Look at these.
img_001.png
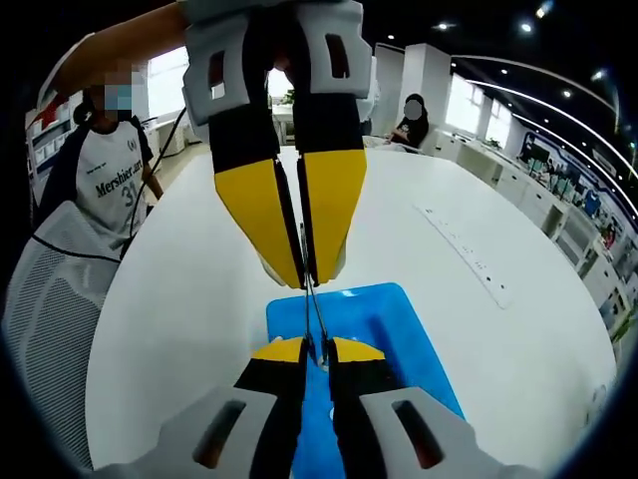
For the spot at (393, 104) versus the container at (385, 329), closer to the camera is the container at (385, 329).
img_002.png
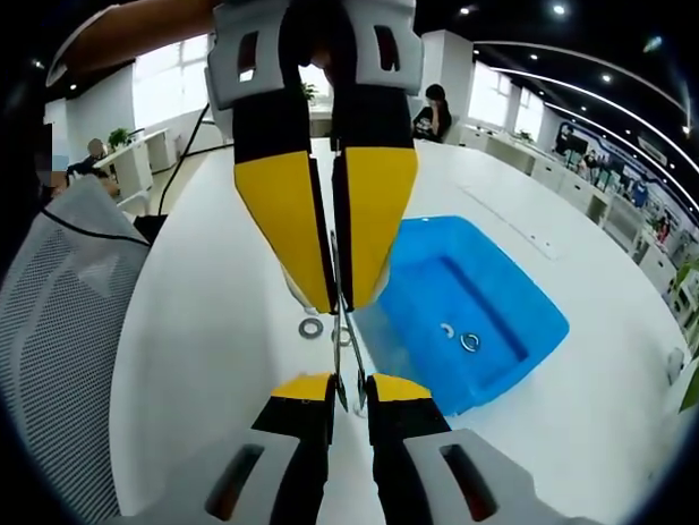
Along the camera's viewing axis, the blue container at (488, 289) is 20.9 cm out.
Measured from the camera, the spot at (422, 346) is 14.6 cm away.
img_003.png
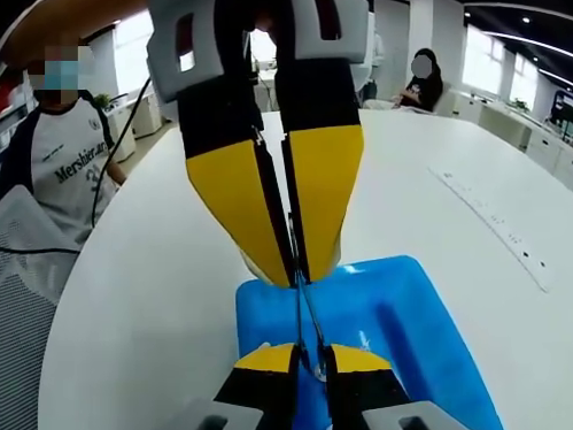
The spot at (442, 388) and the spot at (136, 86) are 512.7 cm apart.
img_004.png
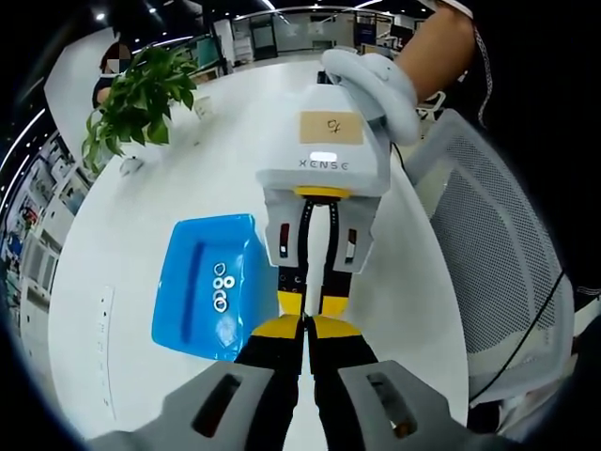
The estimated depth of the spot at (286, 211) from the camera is 14.6 cm.
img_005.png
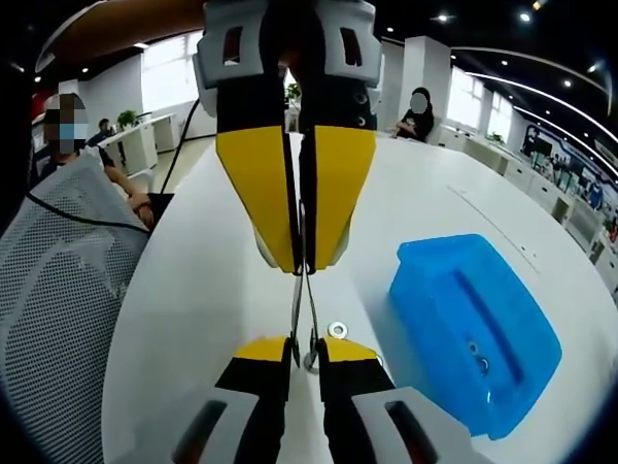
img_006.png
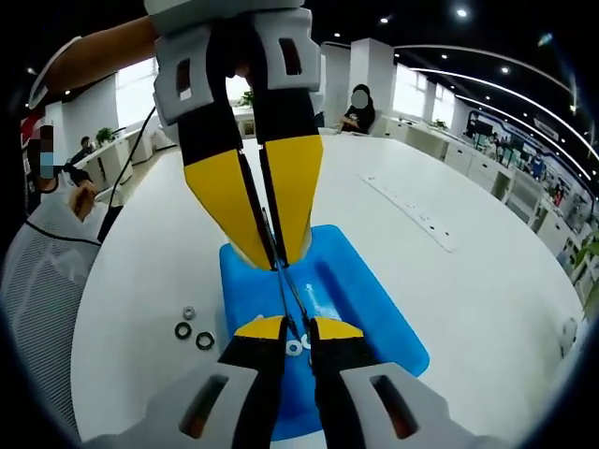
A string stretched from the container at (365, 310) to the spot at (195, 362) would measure 16.2 cm.
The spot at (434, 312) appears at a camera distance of 17.6 cm.
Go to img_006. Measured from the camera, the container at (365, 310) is 16.1 cm away.
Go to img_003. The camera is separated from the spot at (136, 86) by 344.3 cm.
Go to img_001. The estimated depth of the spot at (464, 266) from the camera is 28.7 cm.
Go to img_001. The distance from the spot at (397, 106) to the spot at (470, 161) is 235.4 cm.
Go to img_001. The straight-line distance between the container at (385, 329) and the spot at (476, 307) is 15.2 cm.
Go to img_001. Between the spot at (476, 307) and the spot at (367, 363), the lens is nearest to the spot at (367, 363).
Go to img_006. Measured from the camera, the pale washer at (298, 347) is 14.9 cm away.
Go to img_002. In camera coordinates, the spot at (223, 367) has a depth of 14.8 cm.
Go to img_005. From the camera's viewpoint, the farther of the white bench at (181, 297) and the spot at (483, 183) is the spot at (483, 183).
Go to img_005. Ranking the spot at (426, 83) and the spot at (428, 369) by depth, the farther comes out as the spot at (426, 83).
